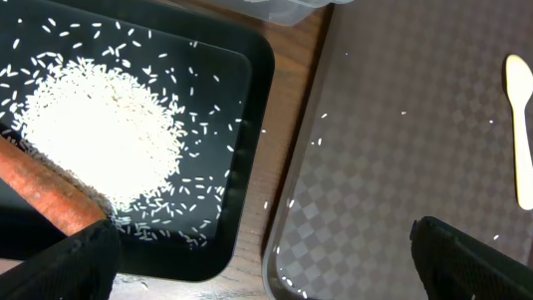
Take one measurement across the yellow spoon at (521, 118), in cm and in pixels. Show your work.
Physical span ≈ 16.2 cm
Opposite edges: (518, 55), (527, 210)
Span in the image = √((527 - 518)² + (210 - 55)²) = 155 px
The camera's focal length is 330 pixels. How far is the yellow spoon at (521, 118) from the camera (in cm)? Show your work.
Distance = focal length · physical span / span in the image = 330 · 16.2 / 155 = 34.5 cm
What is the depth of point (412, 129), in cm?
31.0
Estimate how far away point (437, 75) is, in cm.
31.7
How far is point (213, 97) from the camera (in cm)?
27.0
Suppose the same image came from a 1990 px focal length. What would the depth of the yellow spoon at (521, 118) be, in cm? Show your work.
Distance = focal length · physical span / span in the image = 1990 · 16.2 / 155 = 208.0 cm
